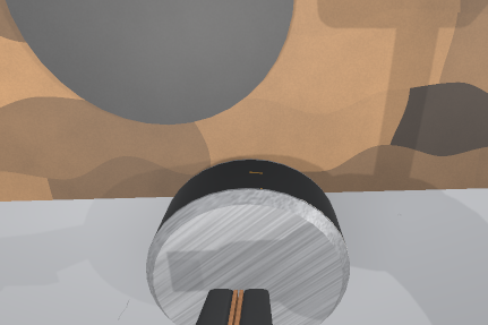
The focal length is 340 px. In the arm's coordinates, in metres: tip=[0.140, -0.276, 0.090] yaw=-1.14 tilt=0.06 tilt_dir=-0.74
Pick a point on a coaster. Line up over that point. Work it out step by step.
Coaster: at (152, 20)
Going straight down, the gripper lands at: (243, 262)
Offset right in the image: about -0.031 m
Offset up in the image: about 0.089 m
Image right, in the arm's axes = (cos(yaw), sin(yaw)) = (cos(-1.14), sin(-1.14)) = (0.418, -0.909)
Image up, in the arm's axes = (-sin(yaw), cos(yaw)) = (0.909, 0.418)
Move = offset right * image right + offset up * image up = -0.031 * (0.418, -0.909) + 0.089 * (0.909, 0.418) = (0.068, 0.065) m
Target = tip + move = (0.140, -0.276) + (0.068, 0.065) = (0.208, -0.211) m
Length of the move = sqrt(0.068^2 + 0.065^2) = 0.094 m
Lined up to begin with (within 0.02 m)? 0.094 >= 0.02, so no
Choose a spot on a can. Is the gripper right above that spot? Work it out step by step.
Can: at (250, 246)
Going straight down, the gripper lands at: (243, 262)
Offset right in the image: about 0.003 m
Offset up in the image: about 0.007 m
Image right, in the arm's axes = (cos(yaw), sin(yaw)) = (cos(-1.14), sin(-1.14)) = (0.418, -0.909)
Image up, in the arm's axes = (-sin(yaw), cos(yaw)) = (0.909, 0.418)
Move = offset right * image right + offset up * image up = 0.003 * (0.418, -0.909) + 0.007 * (0.909, 0.418) = (0.008, 0.000) m
Target = tip + move = (0.140, -0.276) + (0.008, 0.000) = (0.148, -0.276) m
Length of the move = sqrt(0.008^2 + 0.000^2) = 0.008 m
Lined up (within 0.02 m)? 0.008 < 0.02, so yes
